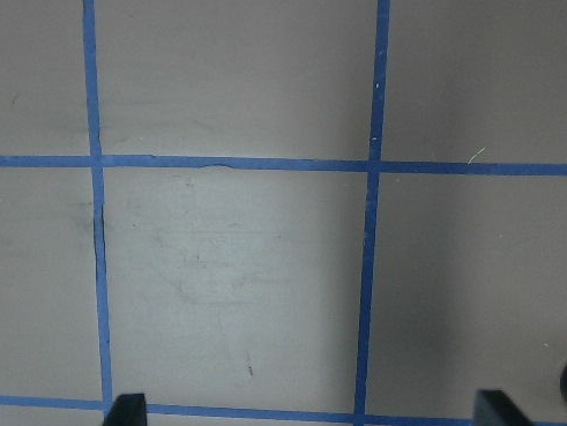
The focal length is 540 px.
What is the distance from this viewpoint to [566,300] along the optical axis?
0.474 metres

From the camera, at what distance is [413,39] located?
1.415 ft

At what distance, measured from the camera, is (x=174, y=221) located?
468 mm

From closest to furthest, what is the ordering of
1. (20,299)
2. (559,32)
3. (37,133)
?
(559,32) → (37,133) → (20,299)

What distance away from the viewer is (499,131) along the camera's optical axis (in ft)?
1.459

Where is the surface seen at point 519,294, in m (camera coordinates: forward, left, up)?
(0.474, -0.205, -0.071)

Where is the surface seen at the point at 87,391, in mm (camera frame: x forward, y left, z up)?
(505, 187, -171)

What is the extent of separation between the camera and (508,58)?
433 millimetres

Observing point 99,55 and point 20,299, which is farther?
point 20,299

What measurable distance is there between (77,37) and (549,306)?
0.463m

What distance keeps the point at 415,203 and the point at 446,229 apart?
0.035 meters

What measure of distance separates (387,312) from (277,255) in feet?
0.362

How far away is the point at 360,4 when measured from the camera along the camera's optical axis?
1.400 ft

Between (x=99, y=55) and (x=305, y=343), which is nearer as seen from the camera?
(x=99, y=55)

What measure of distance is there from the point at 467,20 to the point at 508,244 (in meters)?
0.189

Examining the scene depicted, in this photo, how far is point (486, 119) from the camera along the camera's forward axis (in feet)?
1.453

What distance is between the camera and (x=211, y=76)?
0.441 meters

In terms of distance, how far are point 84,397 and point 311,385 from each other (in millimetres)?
217

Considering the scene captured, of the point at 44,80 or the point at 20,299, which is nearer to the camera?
the point at 44,80

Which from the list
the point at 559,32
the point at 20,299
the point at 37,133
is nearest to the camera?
the point at 559,32

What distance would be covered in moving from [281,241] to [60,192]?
199 millimetres

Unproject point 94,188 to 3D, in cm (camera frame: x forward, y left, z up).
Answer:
(46.4, 16.6, 2.1)

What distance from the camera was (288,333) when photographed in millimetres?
487
